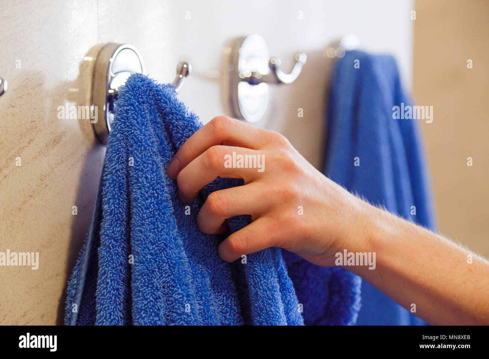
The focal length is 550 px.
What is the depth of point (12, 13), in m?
0.326
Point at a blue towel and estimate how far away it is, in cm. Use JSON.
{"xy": [170, 240], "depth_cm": 35.6}
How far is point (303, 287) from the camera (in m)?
0.465
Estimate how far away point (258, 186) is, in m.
0.381
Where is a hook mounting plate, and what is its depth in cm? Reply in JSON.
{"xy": [110, 82], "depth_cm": 38.6}
